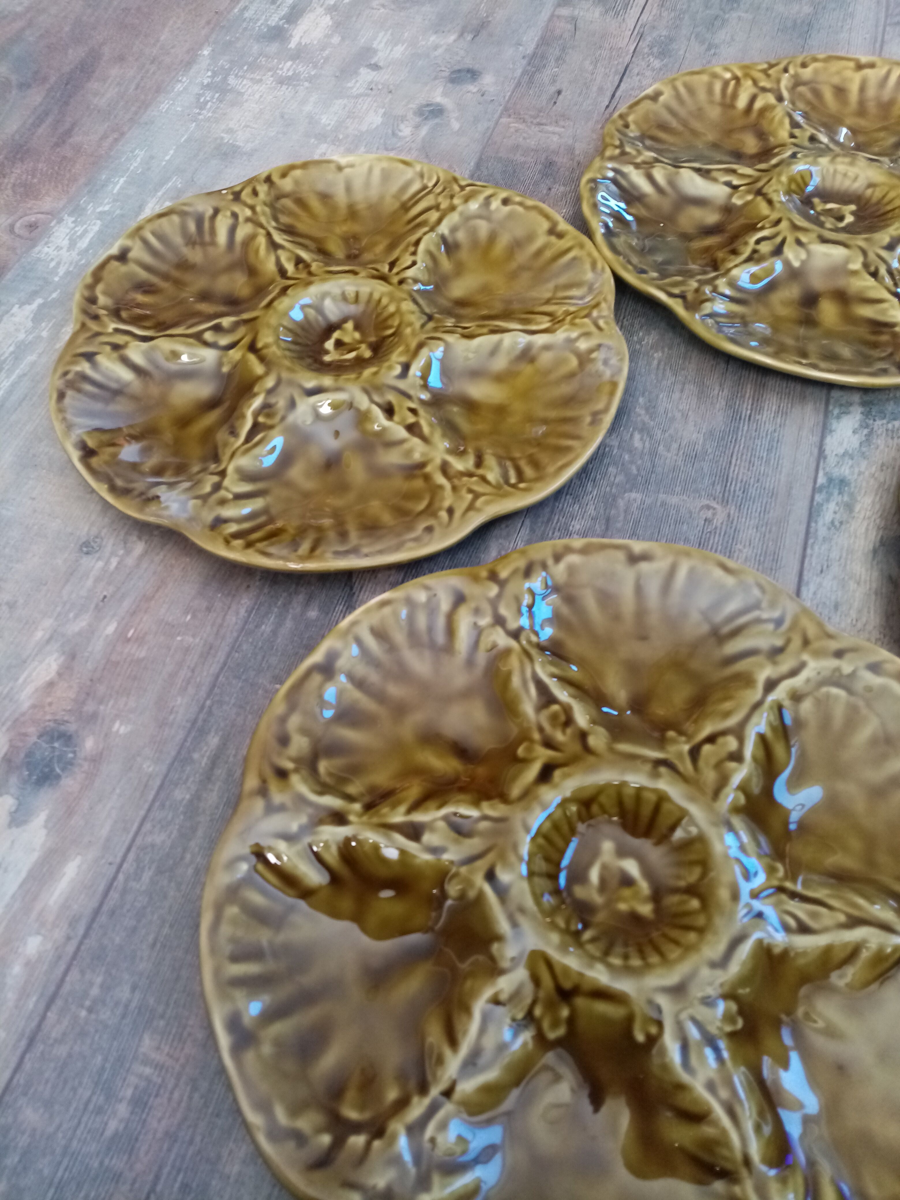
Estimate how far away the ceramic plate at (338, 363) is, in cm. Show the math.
Edges: (53, 366), (627, 366)
Real span ≈ 25.6 cm
Span in the image = 627 − 53 = 574 px
Focal length ≈ 900 px
Distance = focal length × real span / span in the image = 900 × 25.6 / 574 = 40.1 cm
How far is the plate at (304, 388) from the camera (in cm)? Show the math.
Edges: (55, 364), (626, 364)
Real span ≈ 25.5 cm
Span in the image = 626 − 55 = 571 px
Distance = focal length × real span / span in the image = 900 × 25.5 / 571 = 40.2 cm
